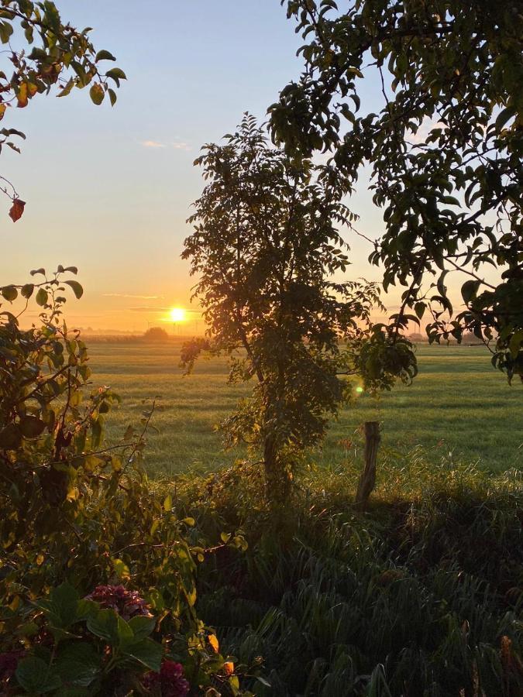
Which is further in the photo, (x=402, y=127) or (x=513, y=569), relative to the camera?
(x=513, y=569)

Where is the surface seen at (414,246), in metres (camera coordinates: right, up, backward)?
(0.80, 0.53, -3.04)

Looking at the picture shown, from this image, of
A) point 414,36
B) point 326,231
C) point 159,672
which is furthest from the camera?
point 326,231

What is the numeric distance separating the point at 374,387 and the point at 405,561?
1651 mm

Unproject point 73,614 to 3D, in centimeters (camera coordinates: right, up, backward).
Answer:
(-59, -84, -182)

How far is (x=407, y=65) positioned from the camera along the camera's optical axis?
12.7 feet

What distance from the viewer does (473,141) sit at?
4.02 metres

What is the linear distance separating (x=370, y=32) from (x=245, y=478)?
15.5ft

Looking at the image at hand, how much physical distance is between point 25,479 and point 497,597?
4367 millimetres

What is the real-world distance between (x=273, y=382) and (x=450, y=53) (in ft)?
12.0

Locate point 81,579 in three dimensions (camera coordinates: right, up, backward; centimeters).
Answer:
(-85, -109, -273)

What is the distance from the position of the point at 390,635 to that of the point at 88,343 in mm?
78166

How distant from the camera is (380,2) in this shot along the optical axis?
12.0 ft

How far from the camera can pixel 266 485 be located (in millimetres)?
6316

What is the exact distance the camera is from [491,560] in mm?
5539

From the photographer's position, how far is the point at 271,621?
4039 millimetres

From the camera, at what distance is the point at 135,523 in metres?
2.95

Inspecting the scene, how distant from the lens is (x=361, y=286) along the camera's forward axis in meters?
6.34

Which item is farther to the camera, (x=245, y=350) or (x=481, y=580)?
(x=245, y=350)

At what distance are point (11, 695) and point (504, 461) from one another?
37.7 ft

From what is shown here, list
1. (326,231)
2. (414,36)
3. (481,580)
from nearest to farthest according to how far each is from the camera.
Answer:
(414,36) < (481,580) < (326,231)

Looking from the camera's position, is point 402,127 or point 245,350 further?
point 245,350

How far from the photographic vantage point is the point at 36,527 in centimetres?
212
